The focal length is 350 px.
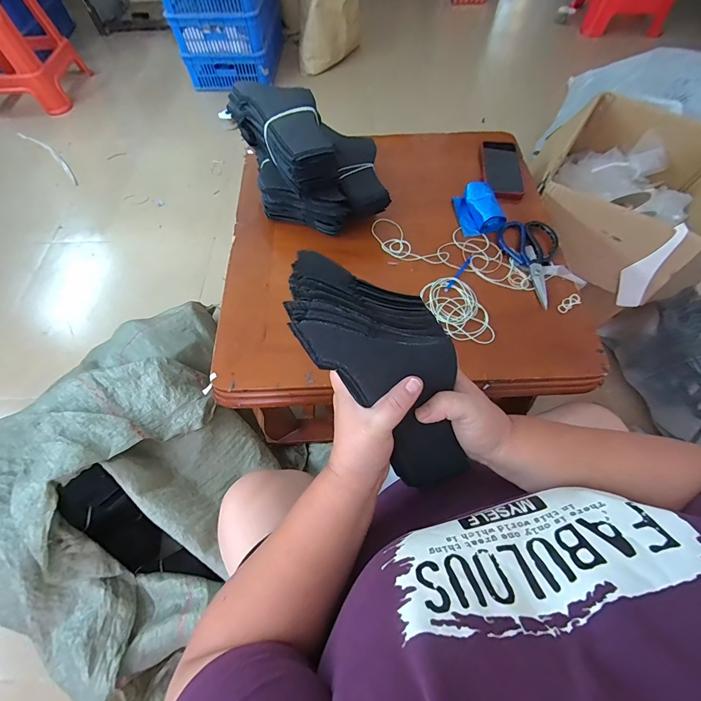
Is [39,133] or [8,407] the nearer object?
[8,407]

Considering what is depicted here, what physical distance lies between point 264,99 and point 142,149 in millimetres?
1316

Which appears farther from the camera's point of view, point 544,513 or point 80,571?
point 80,571

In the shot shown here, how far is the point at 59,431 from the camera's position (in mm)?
685

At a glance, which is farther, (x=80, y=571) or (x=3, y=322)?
(x=3, y=322)

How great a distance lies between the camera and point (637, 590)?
0.196m

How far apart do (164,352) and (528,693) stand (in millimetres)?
849

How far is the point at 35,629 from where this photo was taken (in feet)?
1.966

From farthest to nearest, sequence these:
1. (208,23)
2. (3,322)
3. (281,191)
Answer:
1. (208,23)
2. (3,322)
3. (281,191)

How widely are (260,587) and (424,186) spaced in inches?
29.66

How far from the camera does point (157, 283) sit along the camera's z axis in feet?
3.824

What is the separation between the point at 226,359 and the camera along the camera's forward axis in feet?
1.740

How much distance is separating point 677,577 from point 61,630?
881 millimetres

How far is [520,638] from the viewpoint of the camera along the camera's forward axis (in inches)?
7.69

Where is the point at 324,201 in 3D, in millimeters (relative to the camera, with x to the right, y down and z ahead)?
(-44, -255, 592)

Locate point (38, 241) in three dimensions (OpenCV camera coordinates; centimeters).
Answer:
(-112.9, -39.5, 125.3)

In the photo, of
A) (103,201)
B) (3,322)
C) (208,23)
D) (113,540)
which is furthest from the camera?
(208,23)

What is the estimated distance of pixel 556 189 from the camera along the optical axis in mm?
720

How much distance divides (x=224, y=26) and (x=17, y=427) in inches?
71.12

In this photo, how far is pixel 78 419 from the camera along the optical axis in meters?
0.697

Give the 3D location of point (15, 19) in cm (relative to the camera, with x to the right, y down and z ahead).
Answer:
(-162.3, -160.3, 167.6)

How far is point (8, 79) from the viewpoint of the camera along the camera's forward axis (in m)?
1.650

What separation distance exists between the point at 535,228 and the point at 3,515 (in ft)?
3.705
